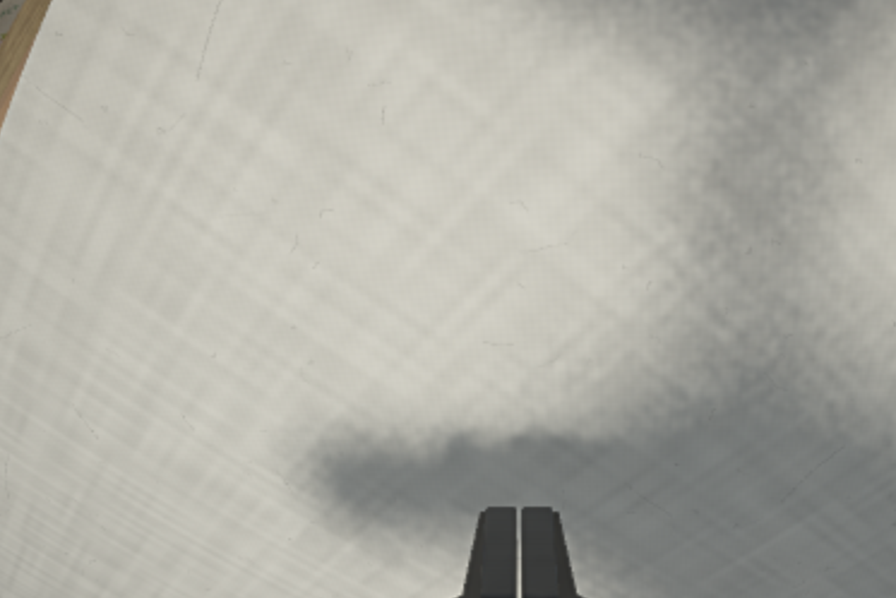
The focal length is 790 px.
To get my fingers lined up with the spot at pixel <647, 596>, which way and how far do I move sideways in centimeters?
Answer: 3.4 centimeters right
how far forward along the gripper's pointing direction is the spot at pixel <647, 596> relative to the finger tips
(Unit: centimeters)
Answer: around 4.2 centimeters
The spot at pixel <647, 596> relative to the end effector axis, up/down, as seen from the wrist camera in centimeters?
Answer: 4.9 centimeters down
